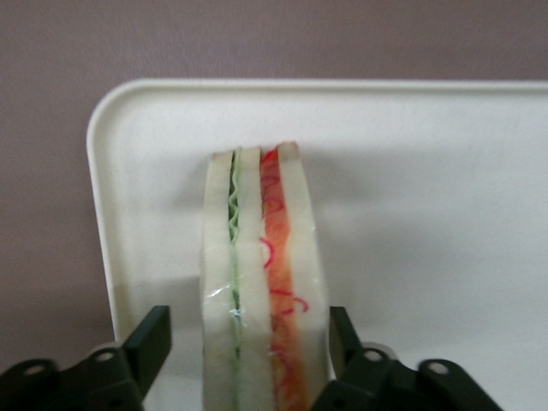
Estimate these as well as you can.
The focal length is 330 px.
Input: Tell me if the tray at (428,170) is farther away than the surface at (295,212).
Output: Yes
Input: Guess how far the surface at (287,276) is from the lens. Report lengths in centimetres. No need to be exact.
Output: 13 cm
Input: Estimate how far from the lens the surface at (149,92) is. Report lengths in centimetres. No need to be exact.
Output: 17 cm
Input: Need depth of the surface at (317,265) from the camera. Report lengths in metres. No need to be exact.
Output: 0.14 m
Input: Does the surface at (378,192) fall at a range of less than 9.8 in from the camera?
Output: Yes
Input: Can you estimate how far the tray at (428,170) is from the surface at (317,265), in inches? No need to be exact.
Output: 4 in
